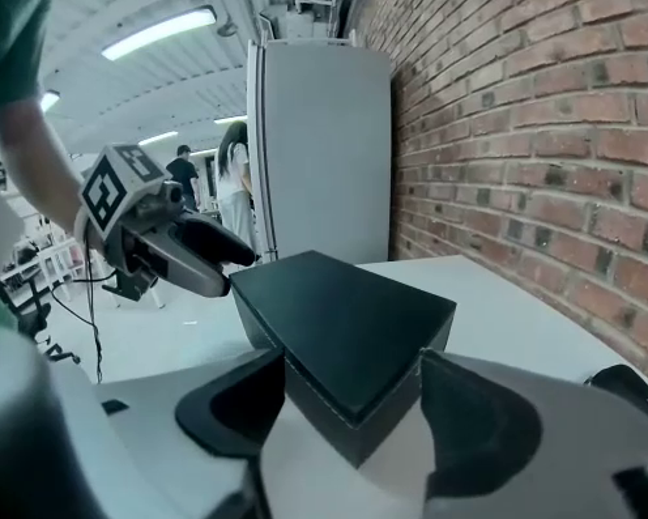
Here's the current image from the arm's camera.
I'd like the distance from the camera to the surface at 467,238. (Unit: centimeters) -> around 44.3 centimeters
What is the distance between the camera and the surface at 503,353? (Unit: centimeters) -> around 17.8 centimeters
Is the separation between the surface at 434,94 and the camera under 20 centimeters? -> no
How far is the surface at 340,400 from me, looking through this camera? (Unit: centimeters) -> around 7.8 centimeters
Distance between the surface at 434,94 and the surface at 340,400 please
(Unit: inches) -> around 31.0 inches
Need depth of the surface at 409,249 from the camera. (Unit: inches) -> around 31.2 inches
